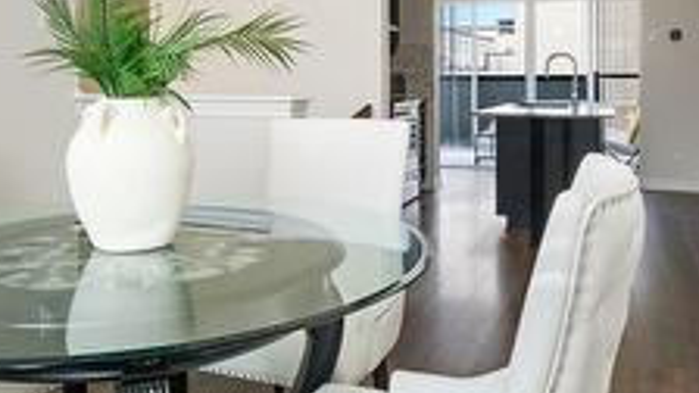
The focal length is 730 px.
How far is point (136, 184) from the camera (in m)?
1.492
